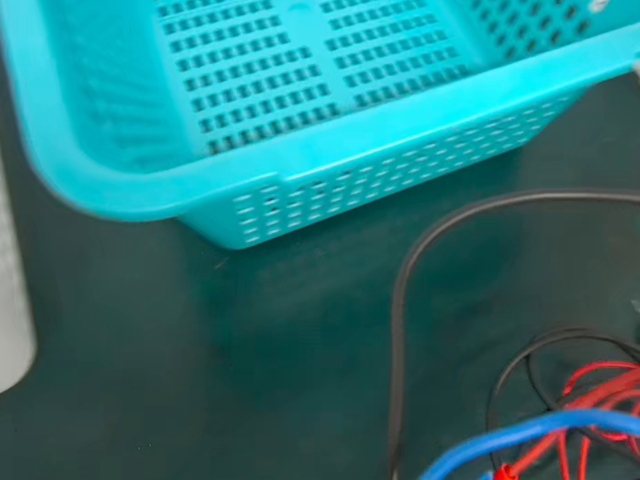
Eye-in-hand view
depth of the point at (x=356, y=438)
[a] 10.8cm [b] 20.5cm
b
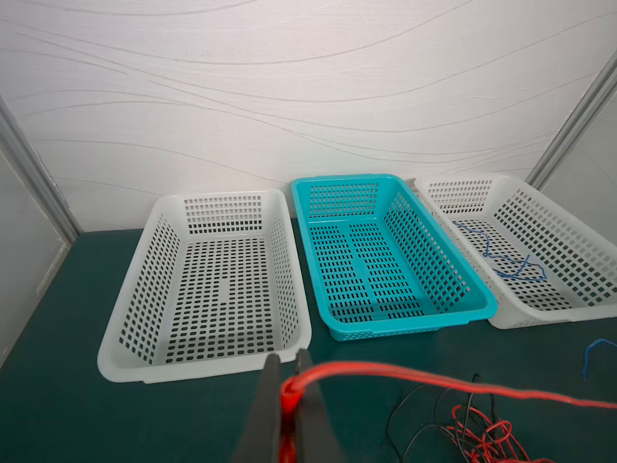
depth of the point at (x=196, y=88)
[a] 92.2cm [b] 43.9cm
b
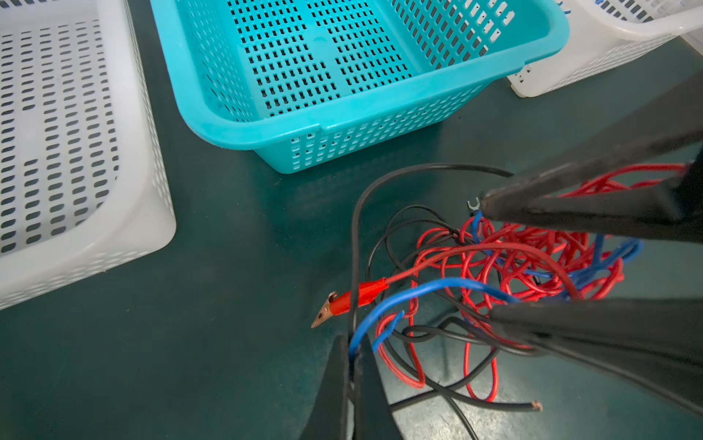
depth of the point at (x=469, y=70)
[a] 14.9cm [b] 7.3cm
a
